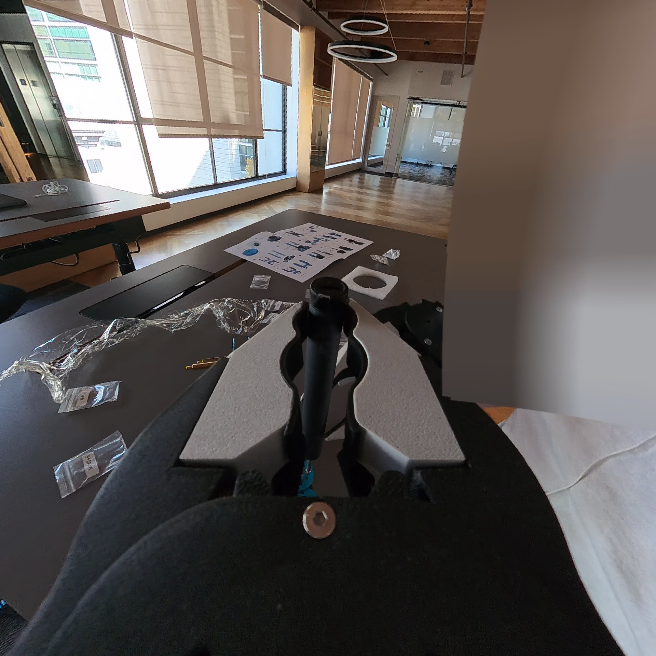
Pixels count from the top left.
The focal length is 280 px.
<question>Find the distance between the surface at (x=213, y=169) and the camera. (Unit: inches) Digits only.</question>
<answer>177.4</answer>
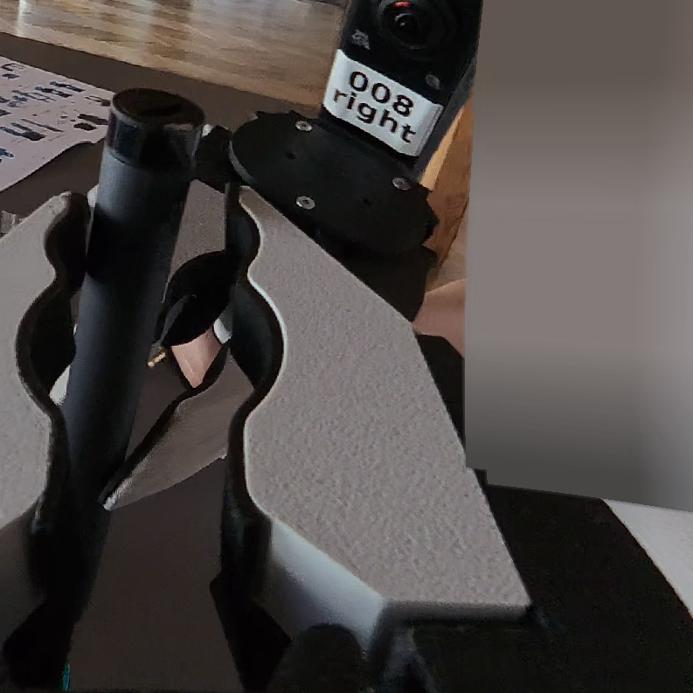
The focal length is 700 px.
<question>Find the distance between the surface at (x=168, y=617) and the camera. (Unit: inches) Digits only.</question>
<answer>13.1</answer>
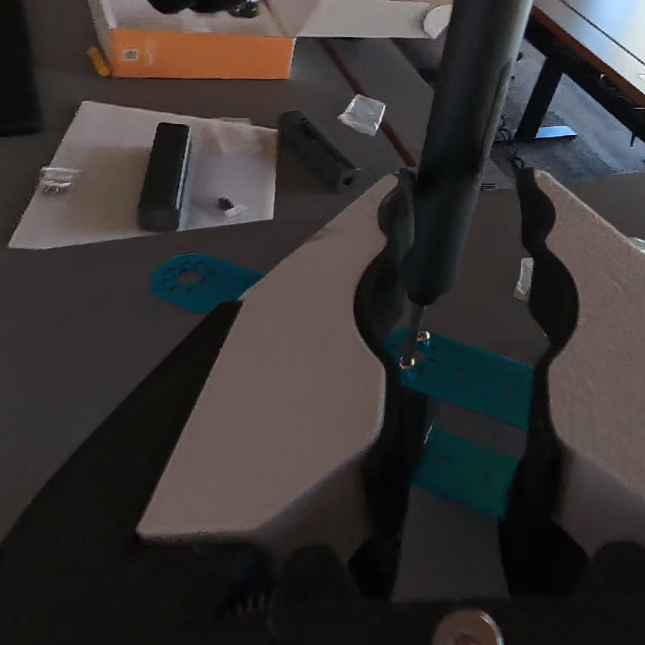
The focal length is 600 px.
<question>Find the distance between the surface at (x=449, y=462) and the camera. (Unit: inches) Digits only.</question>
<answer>9.6</answer>
